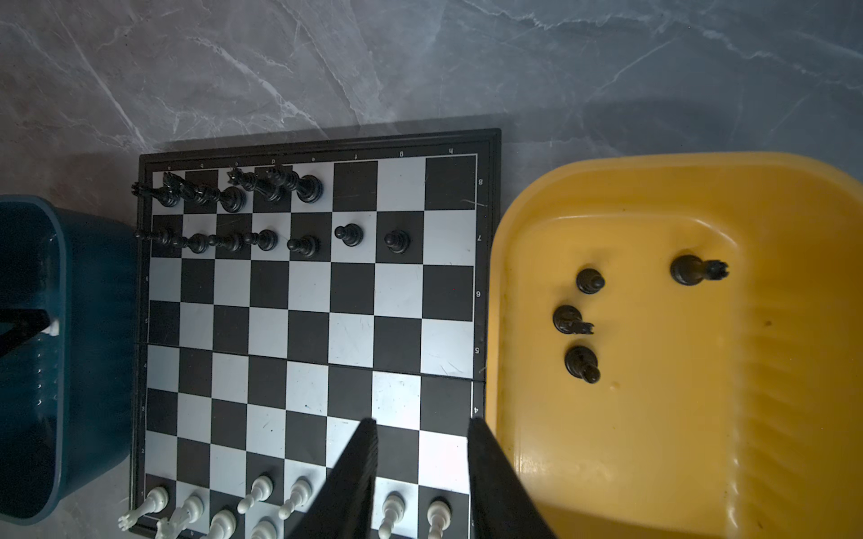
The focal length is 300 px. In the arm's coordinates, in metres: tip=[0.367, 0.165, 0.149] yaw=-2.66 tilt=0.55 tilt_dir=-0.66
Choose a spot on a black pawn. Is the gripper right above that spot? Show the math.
Black pawn: at (349, 232)
Spot straight below the gripper: (460, 345)
Gap right in the image: about -0.074 m
Gap up in the image: about 0.072 m
Image right, in the arm's axes = (cos(yaw), sin(yaw)) = (cos(-2.66), sin(-2.66)) = (-0.886, -0.463)
Image up, in the arm's axes = (-sin(yaw), cos(yaw)) = (0.463, -0.886)
Move = gap right * image right + gap up * image up = -0.074 * (-0.886, -0.463) + 0.072 * (0.463, -0.886) = (0.099, -0.030) m
New position = tip + move = (0.367, 0.165) + (0.099, -0.030) = (0.466, 0.135) m
Distance to move = sqrt(0.099^2 + (-0.030)^2) = 0.103 m
Lined up (within 0.02 m)? 0.103 >= 0.02, so no
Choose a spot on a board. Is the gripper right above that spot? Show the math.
Board: at (286, 345)
Spot straight below the gripper: (460, 345)
Gap right in the image: about -0.136 m
Gap up in the image: about -0.007 m
Image right, in the arm's axes = (cos(yaw), sin(yaw)) = (cos(-2.66), sin(-2.66)) = (-0.886, -0.463)
Image up, in the arm's axes = (-sin(yaw), cos(yaw)) = (0.463, -0.886)
Move = gap right * image right + gap up * image up = -0.136 * (-0.886, -0.463) + (-0.007) * (0.463, -0.886) = (0.117, 0.069) m
New position = tip + move = (0.367, 0.165) + (0.117, 0.069) = (0.484, 0.234) m
Distance to move = sqrt(0.117^2 + 0.069^2) = 0.136 m
Lined up (within 0.02 m)? 0.136 >= 0.02, so no
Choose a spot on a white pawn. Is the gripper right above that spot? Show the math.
White pawn: at (262, 485)
Spot straight below the gripper: (460, 345)
Gap right in the image: about -0.153 m
Gap up in the image: about -0.106 m
Image right, in the arm's axes = (cos(yaw), sin(yaw)) = (cos(-2.66), sin(-2.66)) = (-0.886, -0.463)
Image up, in the arm's axes = (-sin(yaw), cos(yaw)) = (0.463, -0.886)
Move = gap right * image right + gap up * image up = -0.153 * (-0.886, -0.463) + (-0.106) * (0.463, -0.886) = (0.086, 0.165) m
New position = tip + move = (0.367, 0.165) + (0.086, 0.165) = (0.453, 0.330) m
Distance to move = sqrt(0.086^2 + 0.165^2) = 0.186 m
Lined up (within 0.02 m)? 0.186 >= 0.02, so no
